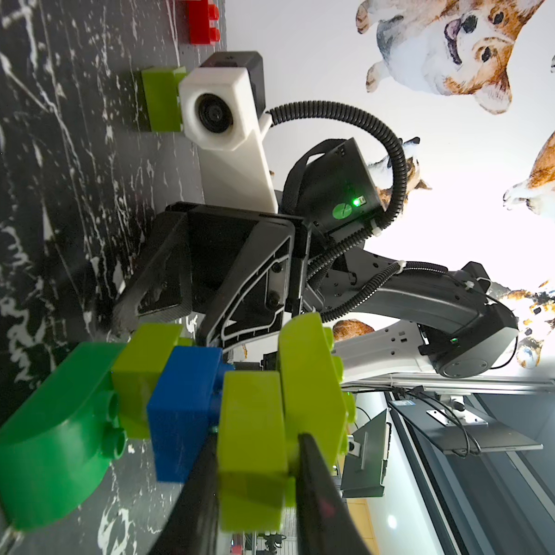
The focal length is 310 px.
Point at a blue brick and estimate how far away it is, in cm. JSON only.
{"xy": [179, 409], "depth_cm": 10.2}
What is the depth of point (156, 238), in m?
0.18
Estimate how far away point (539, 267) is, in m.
0.78
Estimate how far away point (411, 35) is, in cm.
58.8
